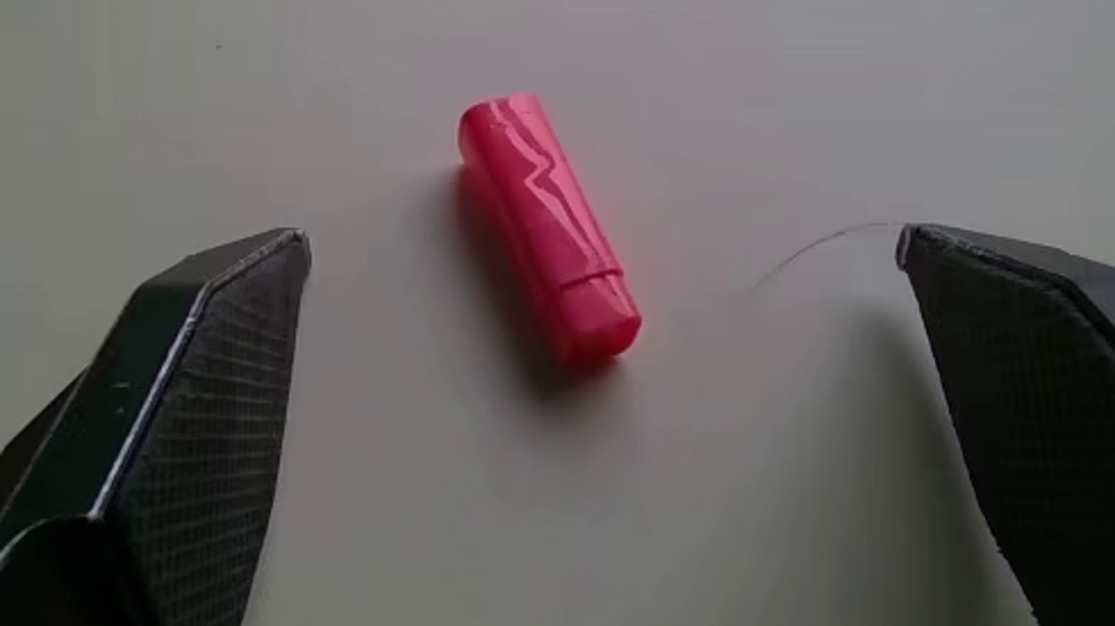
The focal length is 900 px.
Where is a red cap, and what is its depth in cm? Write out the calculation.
Location: (547, 228)
Edges: (480, 102), (610, 361)
Apparent size = sqrt((610 - 480)**2 + (361 - 102)**2) = 290 px
True size ~ 3.4 cm
Depth = focal length * true size / apparent size = 900 * 3.4 / 290 = 10.6 cm
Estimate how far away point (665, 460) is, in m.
0.098
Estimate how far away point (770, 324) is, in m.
0.106
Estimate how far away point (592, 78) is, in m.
0.124
